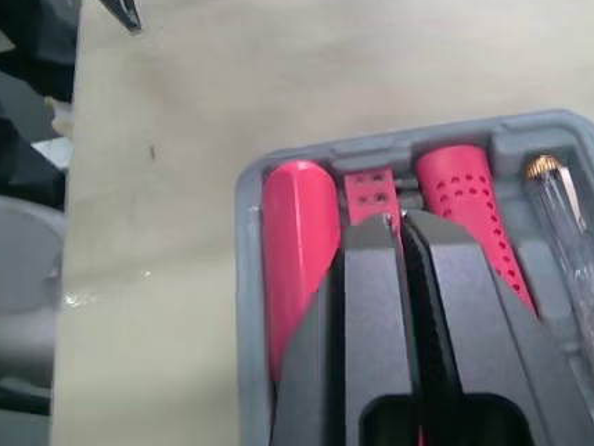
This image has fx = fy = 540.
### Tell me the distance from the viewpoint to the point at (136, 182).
Around 8.4 inches

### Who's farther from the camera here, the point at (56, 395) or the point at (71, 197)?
The point at (71, 197)

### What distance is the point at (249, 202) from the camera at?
Around 7.0 inches

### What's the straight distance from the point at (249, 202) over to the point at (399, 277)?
Around 4.3 inches

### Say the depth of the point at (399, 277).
Around 2.8 inches

